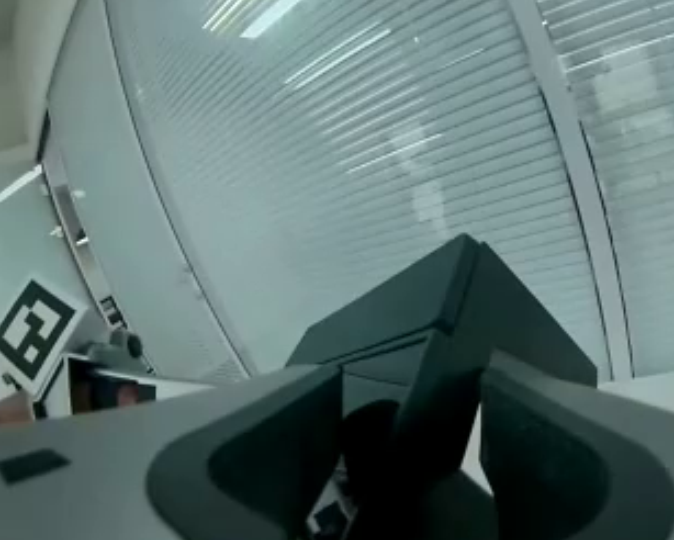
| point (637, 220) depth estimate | 34.9 centimetres |
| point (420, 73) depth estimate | 45.2 centimetres |
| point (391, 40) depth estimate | 45.3 centimetres |
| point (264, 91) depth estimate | 64.3 centimetres |
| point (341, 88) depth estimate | 54.3 centimetres |
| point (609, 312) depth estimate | 40.2 centimetres |
